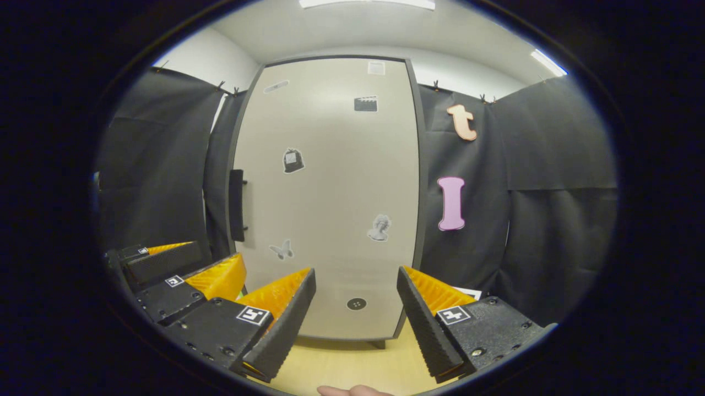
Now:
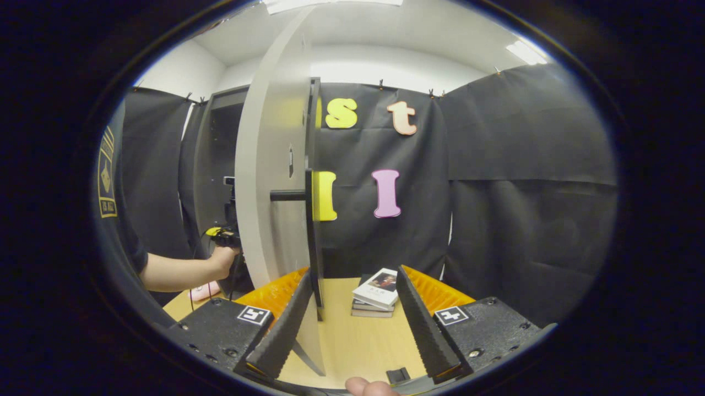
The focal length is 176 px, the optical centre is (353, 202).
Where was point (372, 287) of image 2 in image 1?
hidden
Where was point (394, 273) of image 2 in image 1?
hidden
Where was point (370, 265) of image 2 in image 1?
hidden
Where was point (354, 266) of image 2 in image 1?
hidden
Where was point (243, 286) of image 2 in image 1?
hidden
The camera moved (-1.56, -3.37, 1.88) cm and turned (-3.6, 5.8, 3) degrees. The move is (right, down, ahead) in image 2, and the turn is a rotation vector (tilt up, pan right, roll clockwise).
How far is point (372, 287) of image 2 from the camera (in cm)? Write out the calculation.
In image 1: hidden, so can't triangulate
Depth ≈ 63.0 cm
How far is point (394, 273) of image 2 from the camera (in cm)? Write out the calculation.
In image 1: hidden, so can't triangulate
Depth ≈ 73.6 cm
